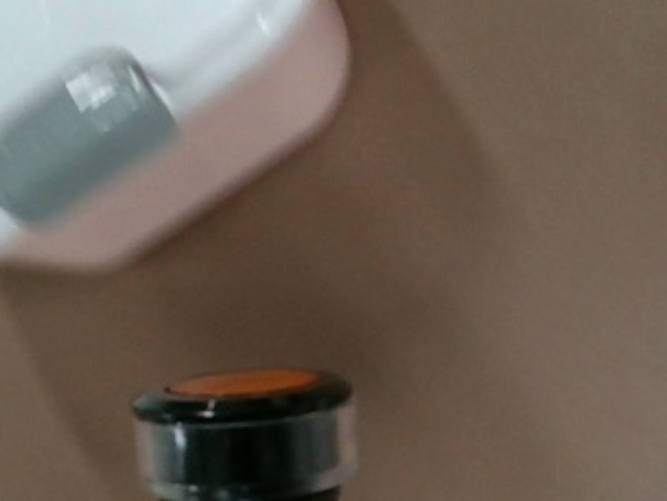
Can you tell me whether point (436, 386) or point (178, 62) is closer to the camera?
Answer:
point (178, 62)
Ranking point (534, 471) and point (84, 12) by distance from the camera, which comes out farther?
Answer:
point (534, 471)
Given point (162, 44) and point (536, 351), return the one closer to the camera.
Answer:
point (162, 44)
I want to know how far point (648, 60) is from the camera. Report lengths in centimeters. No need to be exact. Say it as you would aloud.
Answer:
thirty-nine centimetres
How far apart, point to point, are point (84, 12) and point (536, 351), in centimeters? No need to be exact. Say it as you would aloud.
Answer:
twenty-three centimetres
